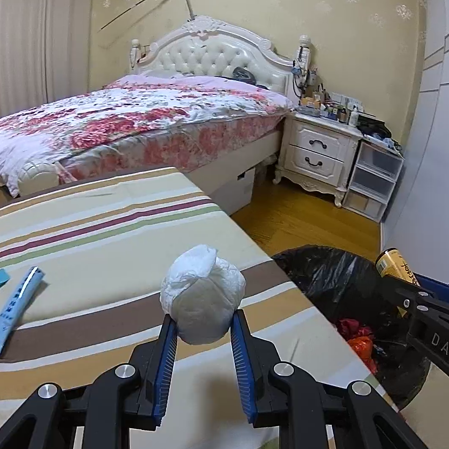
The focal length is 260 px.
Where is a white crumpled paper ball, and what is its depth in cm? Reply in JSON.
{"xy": [203, 296], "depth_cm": 11.0}
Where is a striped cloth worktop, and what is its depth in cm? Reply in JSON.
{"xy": [72, 235], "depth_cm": 26.1}
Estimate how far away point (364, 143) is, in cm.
133.1
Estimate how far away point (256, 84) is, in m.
1.683
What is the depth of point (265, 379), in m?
0.074
